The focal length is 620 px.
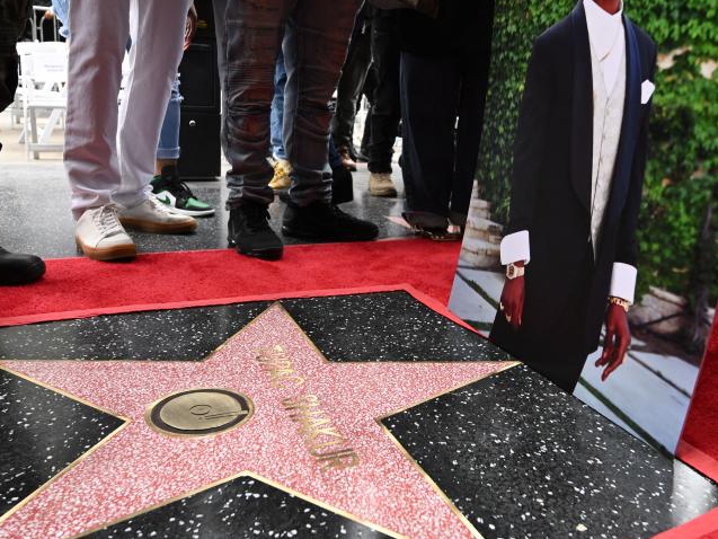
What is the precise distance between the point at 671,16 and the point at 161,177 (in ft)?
6.40

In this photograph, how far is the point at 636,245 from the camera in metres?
0.87

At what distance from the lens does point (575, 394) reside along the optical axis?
38.4 inches

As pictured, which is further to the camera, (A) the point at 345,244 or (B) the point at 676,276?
(A) the point at 345,244

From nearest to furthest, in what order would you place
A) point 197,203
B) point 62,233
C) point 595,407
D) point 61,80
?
1. point 595,407
2. point 62,233
3. point 197,203
4. point 61,80

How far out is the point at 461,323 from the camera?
1.25m

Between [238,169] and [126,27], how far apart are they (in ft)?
1.53

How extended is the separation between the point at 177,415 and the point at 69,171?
105 centimetres

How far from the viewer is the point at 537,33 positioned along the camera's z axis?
104cm

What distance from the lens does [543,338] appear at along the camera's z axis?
40.7 inches

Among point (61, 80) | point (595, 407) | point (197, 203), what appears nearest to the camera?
point (595, 407)

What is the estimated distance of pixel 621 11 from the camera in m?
0.87

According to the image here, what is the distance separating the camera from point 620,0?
34.2 inches

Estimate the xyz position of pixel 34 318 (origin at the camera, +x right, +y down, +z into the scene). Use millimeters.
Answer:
(-620, 93, 1135)

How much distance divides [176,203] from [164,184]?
0.51ft

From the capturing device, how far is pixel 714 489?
78 cm

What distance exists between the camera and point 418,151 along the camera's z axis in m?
1.94

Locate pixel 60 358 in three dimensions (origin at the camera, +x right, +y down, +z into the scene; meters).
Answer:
(-0.50, 0.15, 0.99)

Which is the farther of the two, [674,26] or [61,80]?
[61,80]

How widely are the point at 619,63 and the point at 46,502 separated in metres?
0.91

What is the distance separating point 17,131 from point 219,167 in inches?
152

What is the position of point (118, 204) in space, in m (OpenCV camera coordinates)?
(-0.74, -0.20, 1.84)

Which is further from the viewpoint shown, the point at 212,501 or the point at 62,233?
the point at 62,233
